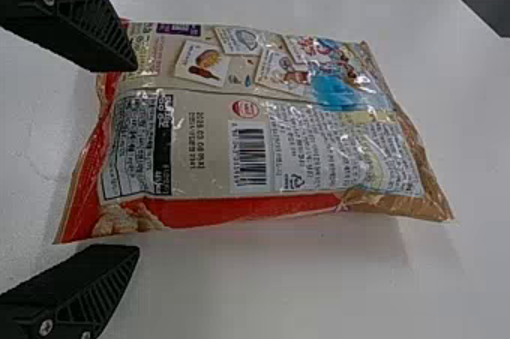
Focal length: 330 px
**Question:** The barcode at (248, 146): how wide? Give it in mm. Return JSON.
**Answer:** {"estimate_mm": 19}

